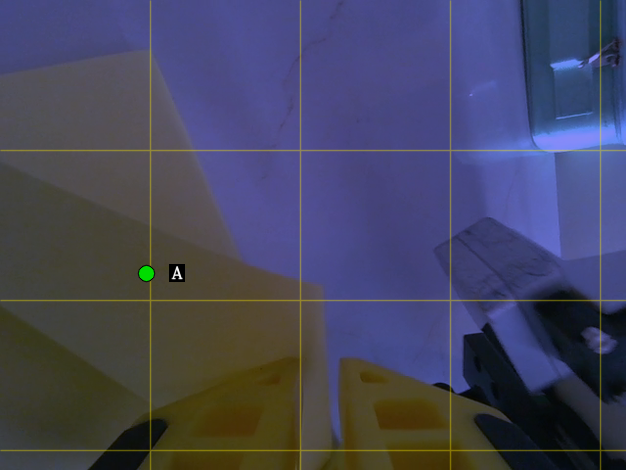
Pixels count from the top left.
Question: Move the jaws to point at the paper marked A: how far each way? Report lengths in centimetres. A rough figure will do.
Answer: Left: 5 centimetres, up: 2 centimetres

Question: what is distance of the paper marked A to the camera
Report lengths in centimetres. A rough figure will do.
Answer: 10 centimetres

